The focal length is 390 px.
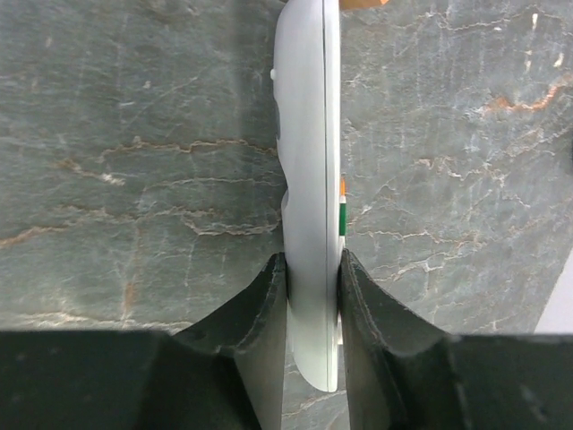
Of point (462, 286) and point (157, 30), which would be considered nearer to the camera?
point (157, 30)

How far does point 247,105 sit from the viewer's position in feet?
0.441

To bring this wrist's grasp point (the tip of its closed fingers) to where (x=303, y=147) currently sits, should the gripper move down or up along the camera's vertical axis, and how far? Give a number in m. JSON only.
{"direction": "up", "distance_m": 0.038}

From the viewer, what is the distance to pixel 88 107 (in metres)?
0.110

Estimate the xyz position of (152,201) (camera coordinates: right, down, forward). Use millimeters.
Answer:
(-43, -4, 128)

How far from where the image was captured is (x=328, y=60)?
0.107m

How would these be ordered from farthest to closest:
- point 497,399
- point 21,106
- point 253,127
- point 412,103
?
point 412,103 → point 253,127 → point 21,106 → point 497,399

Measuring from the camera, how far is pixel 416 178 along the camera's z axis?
197 millimetres

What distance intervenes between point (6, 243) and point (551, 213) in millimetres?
360

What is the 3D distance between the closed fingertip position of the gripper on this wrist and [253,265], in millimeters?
26

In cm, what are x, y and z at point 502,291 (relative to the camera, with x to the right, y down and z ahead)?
(17.9, 6.3, 30.5)

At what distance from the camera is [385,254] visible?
0.204 m

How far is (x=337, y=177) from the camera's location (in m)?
0.118

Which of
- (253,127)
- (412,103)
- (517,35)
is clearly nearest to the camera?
(253,127)

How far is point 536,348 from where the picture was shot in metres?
0.031

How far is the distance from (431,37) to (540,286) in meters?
0.295

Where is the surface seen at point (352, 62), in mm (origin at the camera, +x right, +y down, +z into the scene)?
(26, -61, 151)

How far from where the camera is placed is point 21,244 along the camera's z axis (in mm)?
113

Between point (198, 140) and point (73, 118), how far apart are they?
35 mm

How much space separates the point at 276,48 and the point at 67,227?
8.1 centimetres

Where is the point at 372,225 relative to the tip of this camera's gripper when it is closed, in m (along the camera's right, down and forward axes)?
(0.032, -0.012, 0.041)

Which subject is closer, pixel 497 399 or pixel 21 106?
pixel 497 399

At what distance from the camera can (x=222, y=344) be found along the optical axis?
69 millimetres

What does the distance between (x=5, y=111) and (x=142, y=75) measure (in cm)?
3.4

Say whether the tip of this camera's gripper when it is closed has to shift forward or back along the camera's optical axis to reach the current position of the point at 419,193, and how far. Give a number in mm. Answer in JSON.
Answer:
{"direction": "forward", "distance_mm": 53}

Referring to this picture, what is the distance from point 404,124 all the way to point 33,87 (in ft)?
0.466

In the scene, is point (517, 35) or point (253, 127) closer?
point (253, 127)
